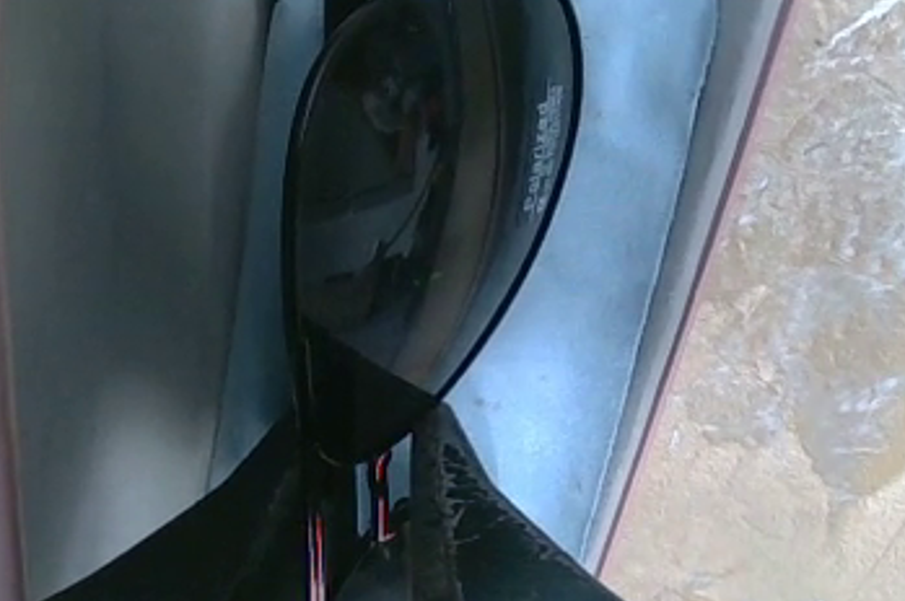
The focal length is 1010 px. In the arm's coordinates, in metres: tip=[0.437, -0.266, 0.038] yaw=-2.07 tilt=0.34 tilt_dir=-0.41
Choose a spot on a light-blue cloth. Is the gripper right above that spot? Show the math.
Light-blue cloth: at (538, 405)
Where the gripper would land: (380, 353)
Offset right in the picture ≈ 0.027 m
Offset up in the picture ≈ -0.009 m
Picture right, in the arm's axes = (cos(yaw), sin(yaw)) = (cos(-2.07), sin(-2.07)) = (-0.479, -0.878)
Picture up, in the arm's axes = (-sin(yaw), cos(yaw)) = (0.878, -0.479)
Move = offset right × picture right + offset up × picture up = 0.027 × (-0.479, -0.878) + (-0.009) × (0.878, -0.479) = (-0.021, -0.019) m
New position = tip + move = (0.437, -0.266) + (-0.021, -0.019) = (0.416, -0.285) m
Length of the move = √((-0.021)² + (-0.019)²) = 0.028 m
Lined up (within 0.02 m)? 0.028 ≥ 0.02, so no
